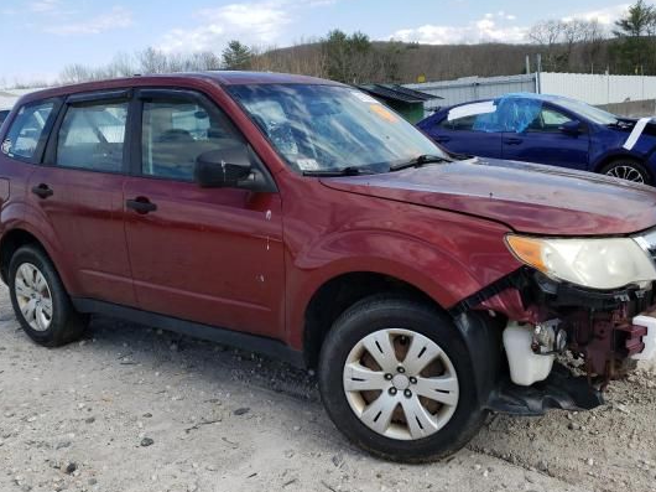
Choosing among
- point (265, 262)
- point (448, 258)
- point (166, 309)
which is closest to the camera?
point (448, 258)

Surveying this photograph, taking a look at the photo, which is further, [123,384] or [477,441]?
[123,384]

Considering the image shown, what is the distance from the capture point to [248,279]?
3346mm

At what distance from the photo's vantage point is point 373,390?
2.98 metres

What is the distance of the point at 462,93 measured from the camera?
1163 inches

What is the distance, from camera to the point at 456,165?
3.65m

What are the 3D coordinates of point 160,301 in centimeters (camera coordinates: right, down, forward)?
(-98, 33, 384)

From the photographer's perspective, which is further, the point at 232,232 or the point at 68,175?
the point at 68,175

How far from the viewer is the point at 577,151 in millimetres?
8522

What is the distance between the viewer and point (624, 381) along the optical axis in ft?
11.9

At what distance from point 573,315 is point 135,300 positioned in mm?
2545

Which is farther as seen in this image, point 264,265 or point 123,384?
point 123,384

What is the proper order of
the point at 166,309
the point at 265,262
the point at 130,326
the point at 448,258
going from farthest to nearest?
1. the point at 130,326
2. the point at 166,309
3. the point at 265,262
4. the point at 448,258

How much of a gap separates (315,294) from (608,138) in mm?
6585

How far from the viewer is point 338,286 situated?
314 cm

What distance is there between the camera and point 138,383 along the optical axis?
408 centimetres

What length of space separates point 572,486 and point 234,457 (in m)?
1.53

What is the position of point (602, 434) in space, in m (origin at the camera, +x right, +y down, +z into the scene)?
(1.31, 0.90, 3.12)

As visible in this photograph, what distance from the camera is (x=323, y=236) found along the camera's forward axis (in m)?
3.03

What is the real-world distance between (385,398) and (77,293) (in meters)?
2.45

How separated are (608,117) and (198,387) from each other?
734cm

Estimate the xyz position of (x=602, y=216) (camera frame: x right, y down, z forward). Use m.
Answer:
(1.12, -0.12, 2.67)

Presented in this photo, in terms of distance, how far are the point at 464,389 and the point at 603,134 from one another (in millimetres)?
6702
